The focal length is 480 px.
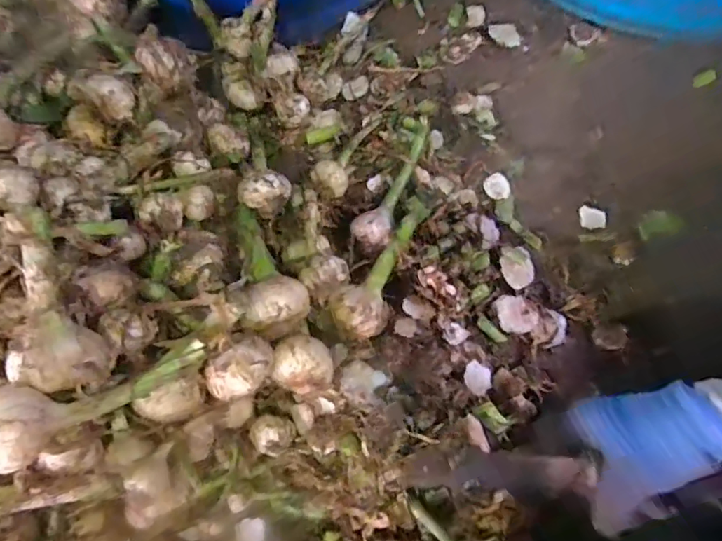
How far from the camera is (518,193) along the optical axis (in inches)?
22.34

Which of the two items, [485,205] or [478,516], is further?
[485,205]

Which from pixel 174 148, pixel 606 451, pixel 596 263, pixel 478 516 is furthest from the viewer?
pixel 596 263

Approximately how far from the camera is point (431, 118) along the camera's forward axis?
571 mm

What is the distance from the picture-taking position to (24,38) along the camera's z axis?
506mm

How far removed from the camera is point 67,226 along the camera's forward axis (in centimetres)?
37.1

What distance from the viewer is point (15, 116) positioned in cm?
48.8

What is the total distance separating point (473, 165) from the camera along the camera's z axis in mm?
563

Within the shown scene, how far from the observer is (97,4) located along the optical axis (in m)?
0.497

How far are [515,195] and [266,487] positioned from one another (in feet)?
1.385

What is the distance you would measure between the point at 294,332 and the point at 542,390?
0.267 metres

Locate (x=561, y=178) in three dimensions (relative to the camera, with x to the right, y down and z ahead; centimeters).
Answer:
(23.8, -10.9, 56.8)

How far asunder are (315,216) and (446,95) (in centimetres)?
24.7

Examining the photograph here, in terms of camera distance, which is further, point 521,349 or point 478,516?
point 521,349

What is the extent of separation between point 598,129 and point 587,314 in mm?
231

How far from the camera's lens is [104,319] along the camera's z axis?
36.7cm

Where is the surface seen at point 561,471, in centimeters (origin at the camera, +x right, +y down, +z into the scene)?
(14.9, 14.9, 35.5)

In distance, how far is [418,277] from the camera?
1.692ft

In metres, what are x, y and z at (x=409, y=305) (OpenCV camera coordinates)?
(0.052, 0.038, 0.507)

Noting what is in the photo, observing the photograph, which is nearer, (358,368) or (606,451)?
(606,451)

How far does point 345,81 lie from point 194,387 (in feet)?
1.310

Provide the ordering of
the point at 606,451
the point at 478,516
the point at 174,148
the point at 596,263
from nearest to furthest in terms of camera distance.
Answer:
the point at 606,451, the point at 478,516, the point at 174,148, the point at 596,263

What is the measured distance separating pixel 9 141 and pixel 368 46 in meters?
0.404
